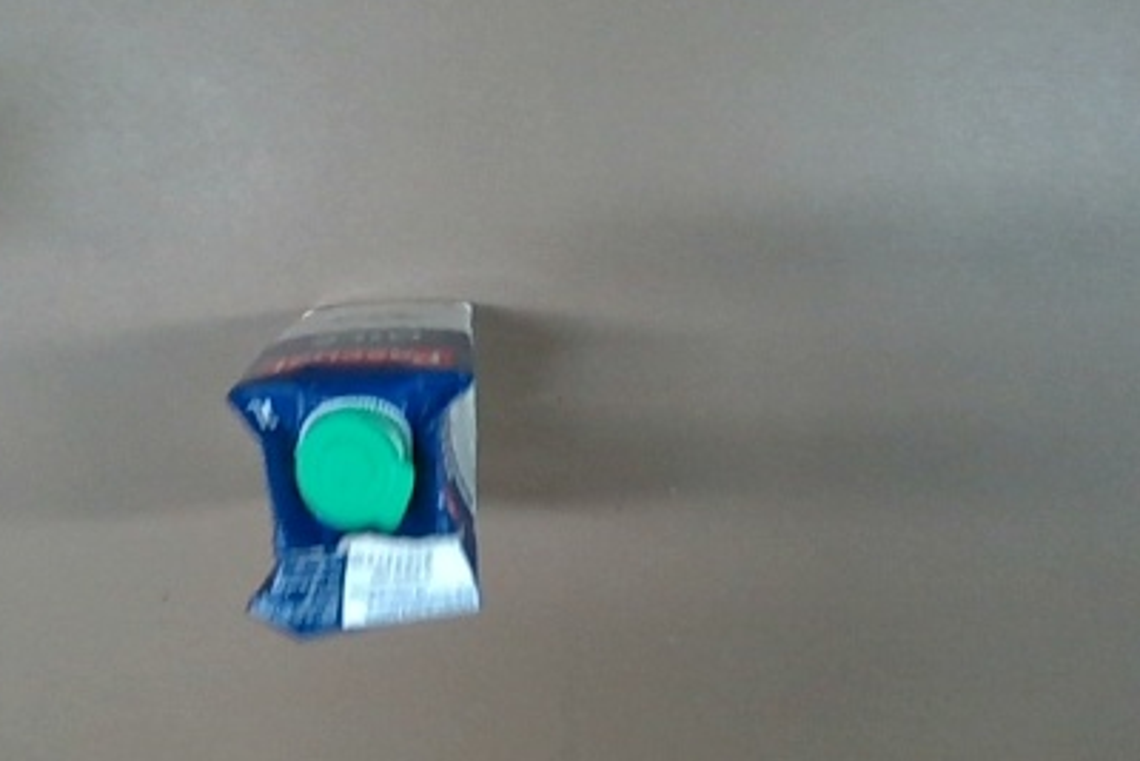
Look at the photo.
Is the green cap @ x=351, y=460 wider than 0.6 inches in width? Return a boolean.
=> true
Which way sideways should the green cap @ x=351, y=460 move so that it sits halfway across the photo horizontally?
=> right
